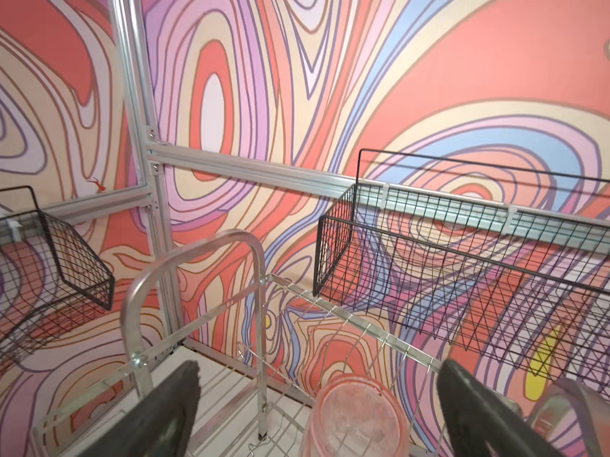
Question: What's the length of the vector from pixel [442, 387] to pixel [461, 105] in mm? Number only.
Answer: 350

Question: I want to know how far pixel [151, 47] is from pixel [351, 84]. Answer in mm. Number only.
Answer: 377

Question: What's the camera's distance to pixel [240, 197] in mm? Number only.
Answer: 508

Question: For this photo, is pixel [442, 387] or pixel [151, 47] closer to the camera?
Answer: pixel [442, 387]

